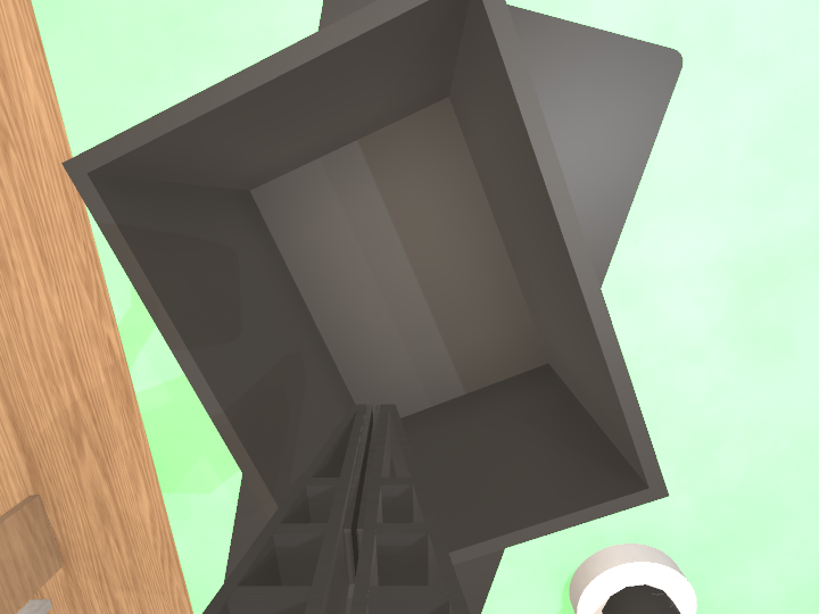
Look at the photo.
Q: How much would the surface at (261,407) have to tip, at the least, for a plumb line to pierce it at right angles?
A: Approximately 90 degrees
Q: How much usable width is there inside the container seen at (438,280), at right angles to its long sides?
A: Approximately 5.4 in
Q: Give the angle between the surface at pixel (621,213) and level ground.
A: Approximately 1 degree
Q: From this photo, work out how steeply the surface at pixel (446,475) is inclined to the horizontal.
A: Approximately 90 degrees
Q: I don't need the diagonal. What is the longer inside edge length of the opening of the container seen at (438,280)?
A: Approximately 7.2 in
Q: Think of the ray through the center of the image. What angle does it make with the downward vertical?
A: Approximately 14 degrees
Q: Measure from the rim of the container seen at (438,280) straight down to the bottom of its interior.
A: Approximately 5.1 in
